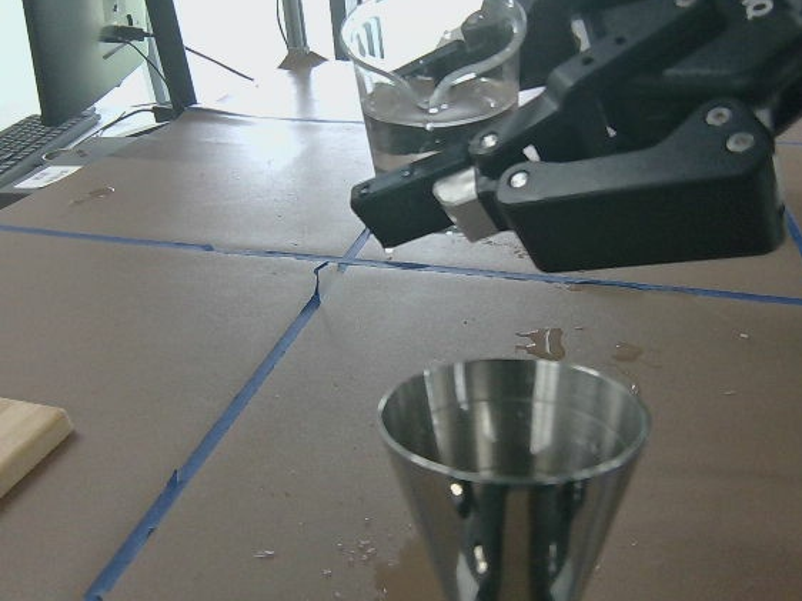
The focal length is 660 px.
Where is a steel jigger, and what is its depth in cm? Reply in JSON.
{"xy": [515, 453], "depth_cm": 19.3}
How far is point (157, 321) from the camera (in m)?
0.510
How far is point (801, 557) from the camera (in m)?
0.319
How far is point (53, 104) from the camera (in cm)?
83.2
